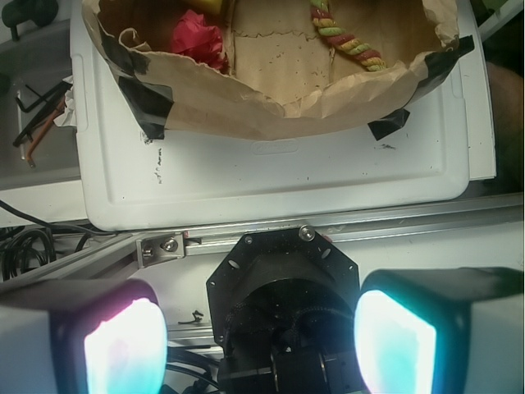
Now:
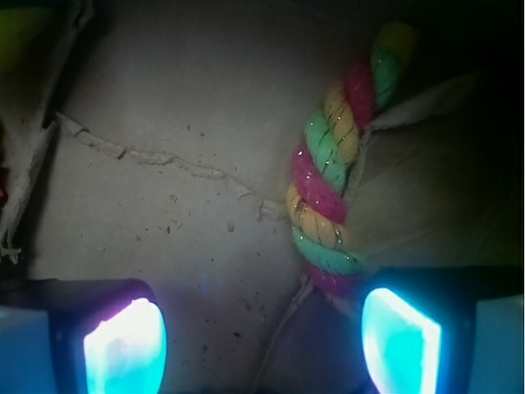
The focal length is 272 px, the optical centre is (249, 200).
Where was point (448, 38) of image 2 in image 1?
out of view
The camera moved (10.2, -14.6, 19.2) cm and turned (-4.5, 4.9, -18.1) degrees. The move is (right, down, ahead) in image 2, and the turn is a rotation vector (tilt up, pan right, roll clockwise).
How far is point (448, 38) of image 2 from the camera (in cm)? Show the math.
In image 1: out of view, so can't triangulate
Estimated depth ≈ 8.5 cm
